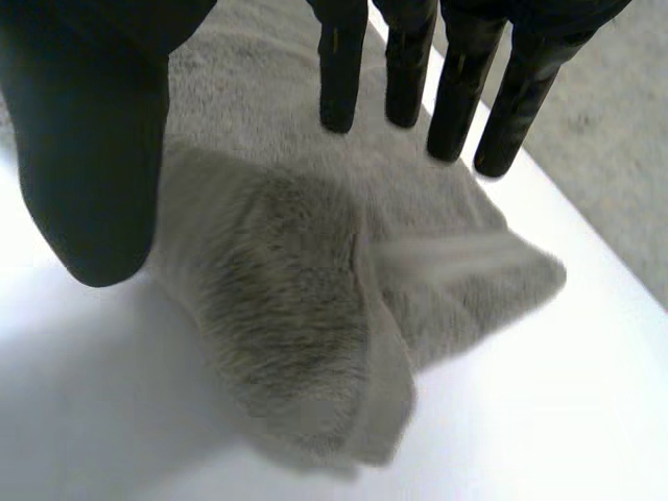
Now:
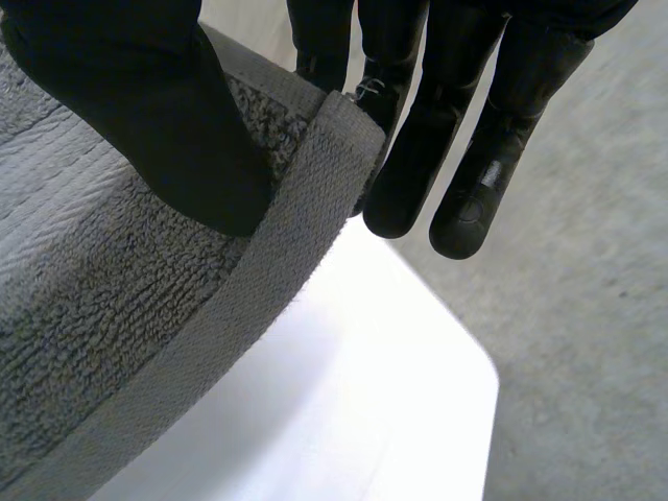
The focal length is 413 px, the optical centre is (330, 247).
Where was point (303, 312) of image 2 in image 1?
[555, 328]
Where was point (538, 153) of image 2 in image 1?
out of view
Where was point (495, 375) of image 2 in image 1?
out of view
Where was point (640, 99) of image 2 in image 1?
out of view
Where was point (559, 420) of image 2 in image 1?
out of view
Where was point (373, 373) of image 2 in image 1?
[650, 428]
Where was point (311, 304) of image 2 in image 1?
[561, 319]
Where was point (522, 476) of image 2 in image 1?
out of view
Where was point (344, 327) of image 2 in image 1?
[602, 357]
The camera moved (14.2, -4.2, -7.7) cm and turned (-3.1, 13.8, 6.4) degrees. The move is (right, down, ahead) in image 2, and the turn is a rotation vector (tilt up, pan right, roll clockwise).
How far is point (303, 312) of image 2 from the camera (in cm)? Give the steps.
Match in image 1: (555, 328)
Lens distortion: small
With the camera's turn undone = (555, 328) rotated by (3.1, -13.8, -6.4) degrees = (443, 281)
Shift in x = 443 - 303 = 140 px
Pixels from centre = 443 - 330 = 113 px
Depth = (focal length * move right - pixels from centre * move ahead) / shift = (413 * 14.2 - 113 * (-7.7)) / 140 = (5864.6 - (-870.1)) / 140 = 6734.7 / 140 = 48.1 cm
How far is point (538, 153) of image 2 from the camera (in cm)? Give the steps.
Match in image 1: out of view, so can't triangulate
Depth ≈ 54.3 cm
